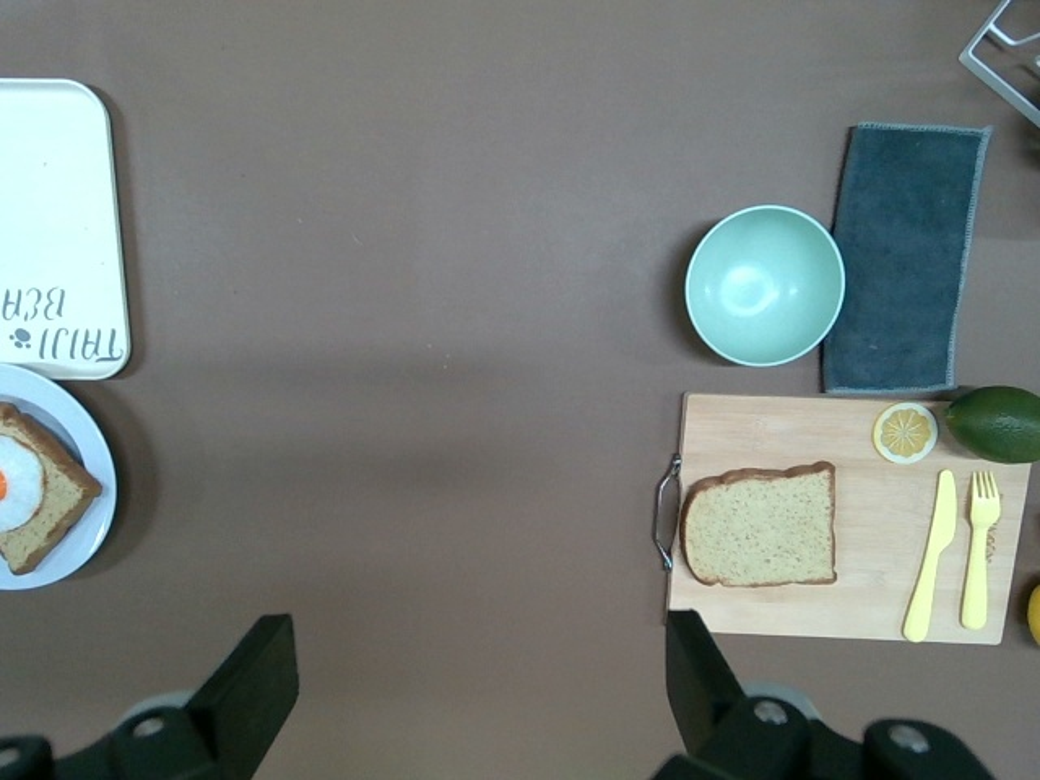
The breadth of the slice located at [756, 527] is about 14.3cm.
